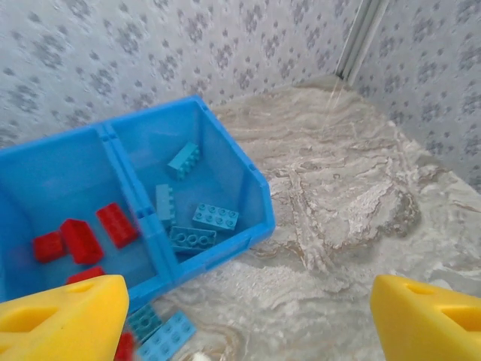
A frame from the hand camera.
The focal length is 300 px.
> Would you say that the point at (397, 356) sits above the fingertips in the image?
No.
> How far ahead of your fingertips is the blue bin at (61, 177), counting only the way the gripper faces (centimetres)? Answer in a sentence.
Measured along the approach axis, the fingertips are short of the blue bin at (61, 177) by 31.9 centimeters.
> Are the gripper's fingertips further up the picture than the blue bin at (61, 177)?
No.
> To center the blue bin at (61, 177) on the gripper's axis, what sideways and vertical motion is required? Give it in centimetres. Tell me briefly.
You'd move 27.5 centimeters left and 10.9 centimeters down.
